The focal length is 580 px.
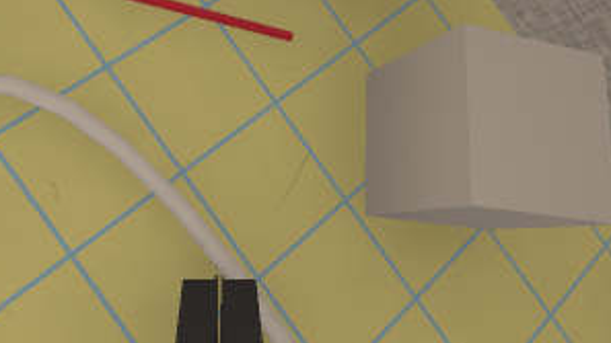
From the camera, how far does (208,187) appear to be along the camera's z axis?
0.158 meters

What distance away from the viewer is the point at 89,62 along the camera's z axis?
0.481 ft

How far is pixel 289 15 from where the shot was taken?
0.577ft

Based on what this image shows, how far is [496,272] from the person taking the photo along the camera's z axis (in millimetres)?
197

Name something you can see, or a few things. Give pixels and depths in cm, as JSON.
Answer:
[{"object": "block", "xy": [490, 134], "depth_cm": 14.4}]

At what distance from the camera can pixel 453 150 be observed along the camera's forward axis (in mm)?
146

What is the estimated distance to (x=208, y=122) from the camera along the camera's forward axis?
160mm

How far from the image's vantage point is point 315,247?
170mm
